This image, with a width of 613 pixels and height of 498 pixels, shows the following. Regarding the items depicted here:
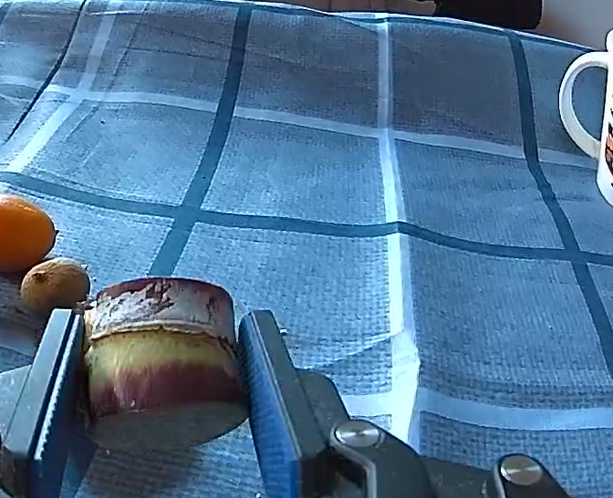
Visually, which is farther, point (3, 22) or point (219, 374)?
point (3, 22)

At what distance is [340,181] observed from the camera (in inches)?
12.20

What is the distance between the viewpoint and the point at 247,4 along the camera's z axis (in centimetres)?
39.0

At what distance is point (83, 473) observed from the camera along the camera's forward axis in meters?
0.157

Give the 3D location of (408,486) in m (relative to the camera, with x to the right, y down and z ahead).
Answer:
(0.016, 0.034, 0.075)

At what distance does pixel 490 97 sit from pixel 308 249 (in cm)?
19.4

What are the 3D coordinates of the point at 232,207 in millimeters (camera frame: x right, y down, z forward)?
(-38, -21, 283)

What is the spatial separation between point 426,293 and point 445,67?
19.9 cm

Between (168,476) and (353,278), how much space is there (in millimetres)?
120

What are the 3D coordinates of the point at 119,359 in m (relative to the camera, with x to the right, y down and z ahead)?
(-0.034, 0.021, 0.099)

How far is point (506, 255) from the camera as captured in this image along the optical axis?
0.892 ft

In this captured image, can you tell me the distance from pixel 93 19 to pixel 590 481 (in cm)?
42.6

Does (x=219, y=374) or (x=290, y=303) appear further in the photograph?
(x=290, y=303)

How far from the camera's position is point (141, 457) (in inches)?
6.54

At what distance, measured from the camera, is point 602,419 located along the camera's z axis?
196 millimetres

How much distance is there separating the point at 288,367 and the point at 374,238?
17.2cm

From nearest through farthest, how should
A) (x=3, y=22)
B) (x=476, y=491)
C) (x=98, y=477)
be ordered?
(x=476, y=491)
(x=98, y=477)
(x=3, y=22)

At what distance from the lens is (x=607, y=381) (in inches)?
8.32

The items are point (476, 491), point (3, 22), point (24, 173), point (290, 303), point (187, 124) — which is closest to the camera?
point (476, 491)

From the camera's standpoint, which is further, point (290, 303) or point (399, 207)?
point (399, 207)

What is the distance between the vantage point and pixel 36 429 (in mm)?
76

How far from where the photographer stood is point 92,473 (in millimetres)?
158

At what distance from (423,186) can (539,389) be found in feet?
0.466
